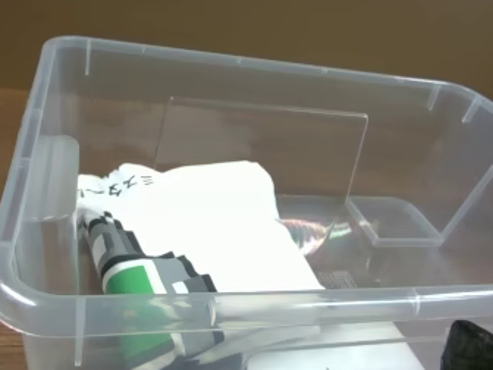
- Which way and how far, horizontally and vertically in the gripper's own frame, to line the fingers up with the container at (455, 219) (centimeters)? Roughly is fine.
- 22 cm to the right, 16 cm down
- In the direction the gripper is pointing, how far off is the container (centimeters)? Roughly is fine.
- Approximately 31 cm
